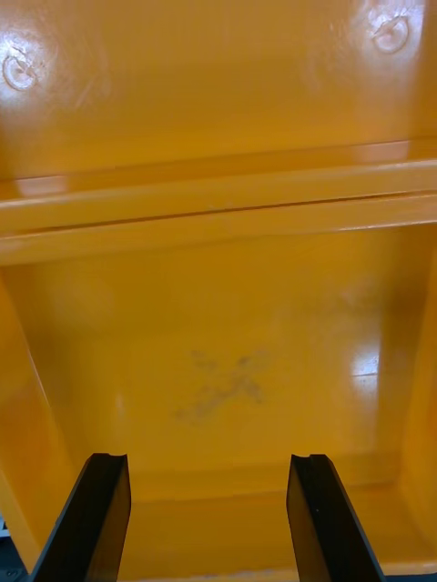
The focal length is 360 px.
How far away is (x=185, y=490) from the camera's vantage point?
0.336m

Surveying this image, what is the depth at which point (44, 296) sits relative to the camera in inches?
9.97

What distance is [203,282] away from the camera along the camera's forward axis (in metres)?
0.251

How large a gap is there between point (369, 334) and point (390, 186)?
0.139 metres

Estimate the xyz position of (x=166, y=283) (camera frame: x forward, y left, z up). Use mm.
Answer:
(251, 31, 5)

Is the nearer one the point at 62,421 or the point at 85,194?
the point at 85,194

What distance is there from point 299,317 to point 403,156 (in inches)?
5.05

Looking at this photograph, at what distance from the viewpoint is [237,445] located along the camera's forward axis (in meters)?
0.314

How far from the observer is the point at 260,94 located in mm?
205

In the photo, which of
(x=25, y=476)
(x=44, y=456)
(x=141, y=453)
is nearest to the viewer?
(x=25, y=476)

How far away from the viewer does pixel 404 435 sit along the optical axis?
31.5 centimetres

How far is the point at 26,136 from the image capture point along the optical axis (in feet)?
0.692

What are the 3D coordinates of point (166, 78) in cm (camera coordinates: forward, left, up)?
(20.0, 2.5, 11.9)

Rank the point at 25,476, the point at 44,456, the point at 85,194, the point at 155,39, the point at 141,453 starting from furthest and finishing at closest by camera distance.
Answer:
the point at 141,453 > the point at 44,456 > the point at 25,476 > the point at 155,39 > the point at 85,194

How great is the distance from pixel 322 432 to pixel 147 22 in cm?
32.2

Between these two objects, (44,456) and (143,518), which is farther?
(143,518)

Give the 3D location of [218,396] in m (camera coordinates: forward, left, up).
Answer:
(0.292, -0.007, -0.086)

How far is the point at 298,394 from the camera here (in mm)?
293

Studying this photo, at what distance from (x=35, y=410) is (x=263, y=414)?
183 millimetres

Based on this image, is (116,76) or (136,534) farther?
(136,534)

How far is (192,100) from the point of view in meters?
0.205

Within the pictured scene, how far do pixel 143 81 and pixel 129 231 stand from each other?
94mm

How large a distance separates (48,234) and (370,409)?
28.1cm
